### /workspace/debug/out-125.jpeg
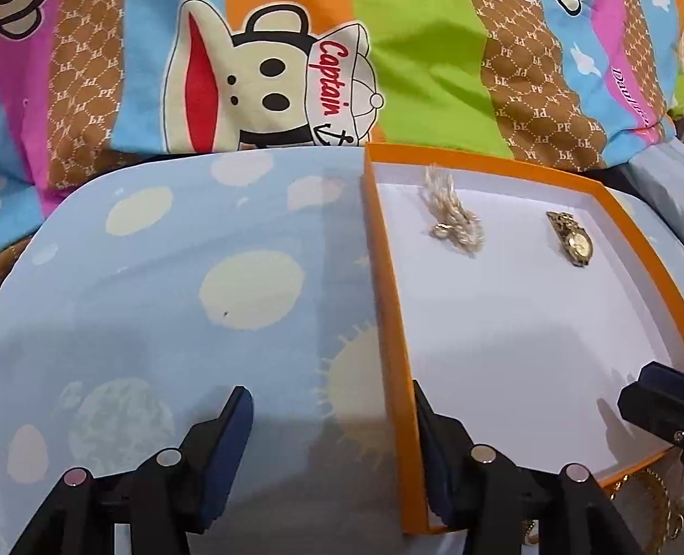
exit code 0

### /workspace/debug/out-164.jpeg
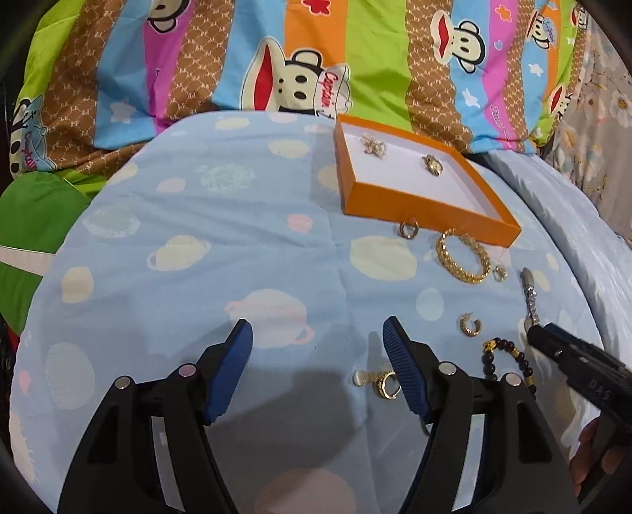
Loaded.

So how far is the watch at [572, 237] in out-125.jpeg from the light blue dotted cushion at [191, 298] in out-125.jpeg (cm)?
Approx. 23.8cm.
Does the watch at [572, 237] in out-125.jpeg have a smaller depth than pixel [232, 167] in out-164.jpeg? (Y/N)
Y.
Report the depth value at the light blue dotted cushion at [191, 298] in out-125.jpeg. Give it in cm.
Approx. 15.2cm.
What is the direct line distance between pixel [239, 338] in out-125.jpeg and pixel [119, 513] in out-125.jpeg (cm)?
Approx. 9.1cm.
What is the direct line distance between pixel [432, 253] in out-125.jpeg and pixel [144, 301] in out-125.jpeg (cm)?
Approx. 15.4cm.
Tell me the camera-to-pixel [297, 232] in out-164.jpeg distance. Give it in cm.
Approx. 17.7cm.
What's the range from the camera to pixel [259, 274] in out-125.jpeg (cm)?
Approx. 16.4cm.
